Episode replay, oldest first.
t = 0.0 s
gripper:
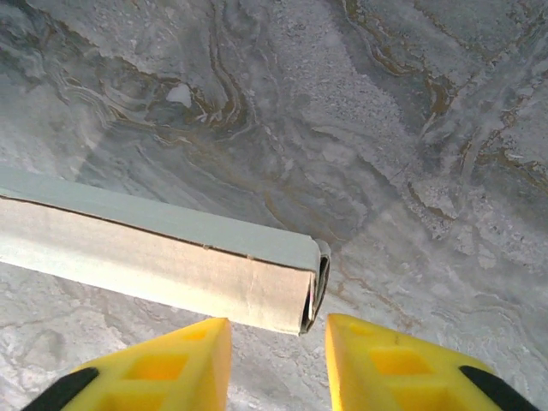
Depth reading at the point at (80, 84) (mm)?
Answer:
277 mm
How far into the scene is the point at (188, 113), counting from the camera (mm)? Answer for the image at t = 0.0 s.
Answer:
264 mm
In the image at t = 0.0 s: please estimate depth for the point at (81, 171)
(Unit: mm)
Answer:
265 mm
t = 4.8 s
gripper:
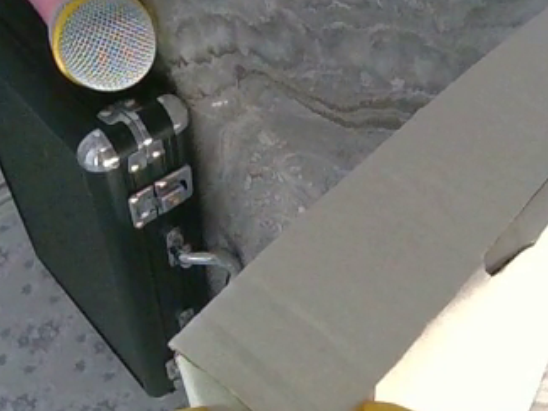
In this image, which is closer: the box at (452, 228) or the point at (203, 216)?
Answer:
The box at (452, 228)
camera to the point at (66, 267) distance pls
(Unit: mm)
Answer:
532 mm
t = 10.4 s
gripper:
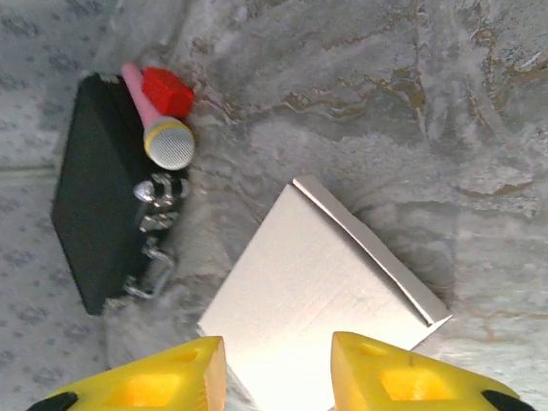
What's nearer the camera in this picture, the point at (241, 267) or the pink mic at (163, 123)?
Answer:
The point at (241, 267)
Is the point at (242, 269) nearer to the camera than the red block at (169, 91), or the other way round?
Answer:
The point at (242, 269)
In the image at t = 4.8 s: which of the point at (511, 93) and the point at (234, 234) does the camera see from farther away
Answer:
The point at (234, 234)
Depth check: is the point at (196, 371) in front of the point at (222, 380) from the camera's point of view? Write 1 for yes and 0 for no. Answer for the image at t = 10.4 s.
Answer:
1
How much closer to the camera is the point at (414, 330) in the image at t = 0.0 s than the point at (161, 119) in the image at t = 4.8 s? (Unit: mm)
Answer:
117 mm
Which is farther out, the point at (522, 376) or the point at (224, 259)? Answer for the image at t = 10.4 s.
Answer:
The point at (224, 259)
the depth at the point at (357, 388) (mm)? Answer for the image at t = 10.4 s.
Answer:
67 mm
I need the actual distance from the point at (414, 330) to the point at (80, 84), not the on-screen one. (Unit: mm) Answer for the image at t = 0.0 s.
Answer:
322 mm
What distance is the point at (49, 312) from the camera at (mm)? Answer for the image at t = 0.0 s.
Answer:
251 mm
